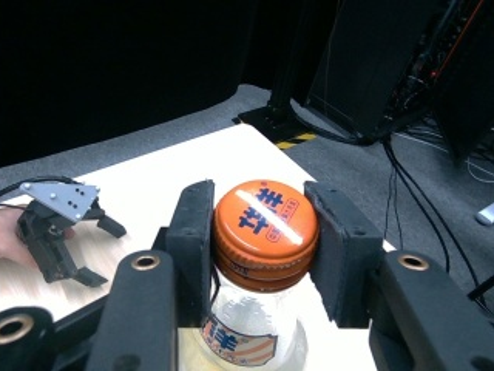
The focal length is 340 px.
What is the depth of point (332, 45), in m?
1.699
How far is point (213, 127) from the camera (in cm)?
164.8
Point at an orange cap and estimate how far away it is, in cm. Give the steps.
Position in the image: (264, 215)
Edge pixels: (265, 180), (265, 289)
Size in pixels = 289 − 180 = 109 px
True size ≈ 3.0 cm
Depth = focal length × true size / size in pixels = 340 × 3.0 / 109 = 9.4 cm
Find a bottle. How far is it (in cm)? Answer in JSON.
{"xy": [249, 337], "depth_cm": 9.6}
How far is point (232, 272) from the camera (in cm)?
8.4
